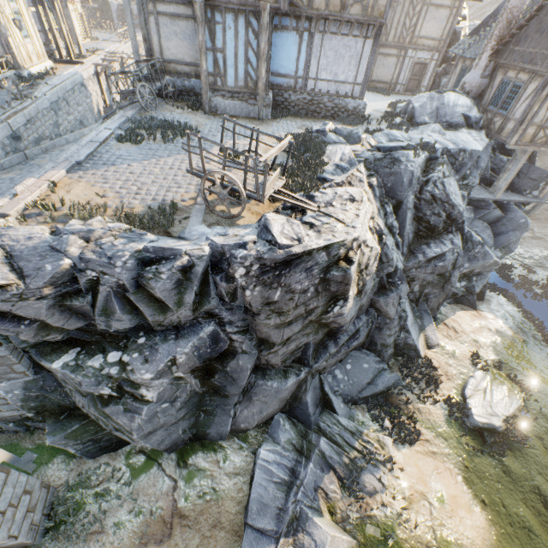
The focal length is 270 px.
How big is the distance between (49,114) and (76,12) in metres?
23.7

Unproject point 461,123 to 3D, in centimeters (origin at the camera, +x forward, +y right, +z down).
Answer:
(1505, 1033, -826)

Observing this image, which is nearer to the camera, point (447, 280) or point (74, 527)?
point (74, 527)

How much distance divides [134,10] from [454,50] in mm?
45775

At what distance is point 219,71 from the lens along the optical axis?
12562 mm

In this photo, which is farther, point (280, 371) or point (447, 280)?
point (447, 280)

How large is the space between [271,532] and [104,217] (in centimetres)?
946

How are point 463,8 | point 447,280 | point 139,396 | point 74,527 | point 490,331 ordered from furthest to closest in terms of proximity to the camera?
point 463,8
point 490,331
point 447,280
point 74,527
point 139,396

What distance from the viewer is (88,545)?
22.0 feet

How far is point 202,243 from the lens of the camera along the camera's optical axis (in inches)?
229

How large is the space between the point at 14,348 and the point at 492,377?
18.2 m

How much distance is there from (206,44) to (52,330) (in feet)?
42.3

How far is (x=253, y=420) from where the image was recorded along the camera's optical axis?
28.9 feet

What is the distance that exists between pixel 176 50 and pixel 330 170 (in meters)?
11.2

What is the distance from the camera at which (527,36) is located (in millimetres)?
13406

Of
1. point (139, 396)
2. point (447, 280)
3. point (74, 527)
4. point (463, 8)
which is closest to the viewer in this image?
point (139, 396)

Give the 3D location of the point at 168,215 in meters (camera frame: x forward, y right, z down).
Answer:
(6.52, -2.51, -1.39)

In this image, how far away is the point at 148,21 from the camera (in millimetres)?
12961

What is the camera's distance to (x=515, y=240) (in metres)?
17.9

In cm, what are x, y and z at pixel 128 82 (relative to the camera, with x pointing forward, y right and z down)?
(2991, -1584, -2089)

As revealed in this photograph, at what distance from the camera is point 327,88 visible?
14180mm

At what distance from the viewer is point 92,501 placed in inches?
294

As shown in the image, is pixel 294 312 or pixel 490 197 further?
pixel 490 197
